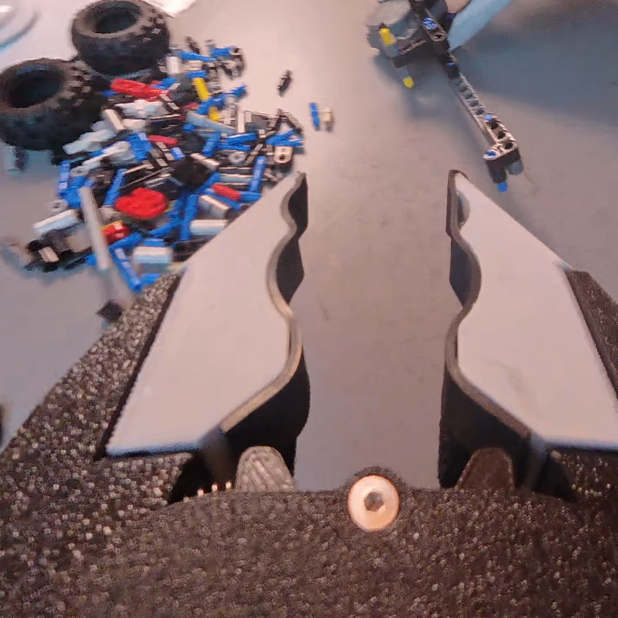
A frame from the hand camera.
Operator: how far away is the spot at pixel (99, 20) from the spot at pixel (418, 409)
[A] 29.5 cm
[B] 14.1 cm
Robot: A
Operator: Compare the spot at pixel (418, 409) with the spot at pixel (116, 123): which one is closer to the camera?
[A] the spot at pixel (418, 409)
[B] the spot at pixel (116, 123)
Robot: A
Operator: Determine whether the spot at pixel (40, 366) is positioned farther from the camera than the spot at pixel (43, 596).
[A] Yes
[B] No
Robot: A
Operator: Along the viewing direction, how far away is the spot at pixel (99, 20)?
[A] 27.2 cm
[B] 48.0 cm
Robot: A
Operator: Measure the spot at pixel (116, 123) to the spot at pixel (138, 225), straight line.
[A] 6.5 cm
[B] 3.0 cm
[C] 14.1 cm
Robot: A
Operator: Say which is more distant from the camera: the spot at pixel (138, 225) or the spot at pixel (334, 413).
[A] the spot at pixel (138, 225)
[B] the spot at pixel (334, 413)
Robot: A
Operator: dist the spot at pixel (334, 413) to the spot at pixel (43, 596)?
[A] 1.4 cm
[B] 13.6 cm
[C] 6.3 cm
[D] 3.0 cm
Robot: B
